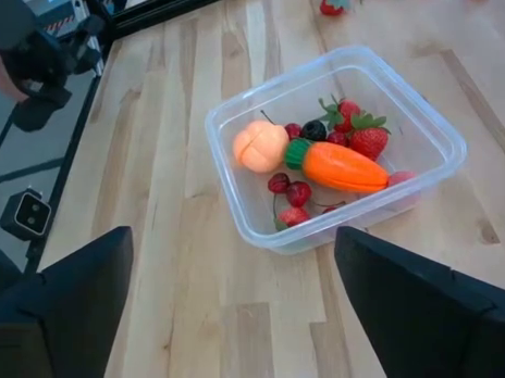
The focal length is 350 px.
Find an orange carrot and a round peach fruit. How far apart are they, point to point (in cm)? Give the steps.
Orange carrot: at (343, 167), depth ≈ 29.8 cm
Round peach fruit: at (258, 146), depth ≈ 33.7 cm
Offset across the image ≈ 7.0 cm
Depth offset = 33.7 − 29.8 = 3.9 cm
Total distance = √(offset across the image² + depth offset²) = √(7.0² + 3.9²) = 8.0 cm
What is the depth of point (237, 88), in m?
0.469
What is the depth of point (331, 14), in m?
0.486
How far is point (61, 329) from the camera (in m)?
0.063
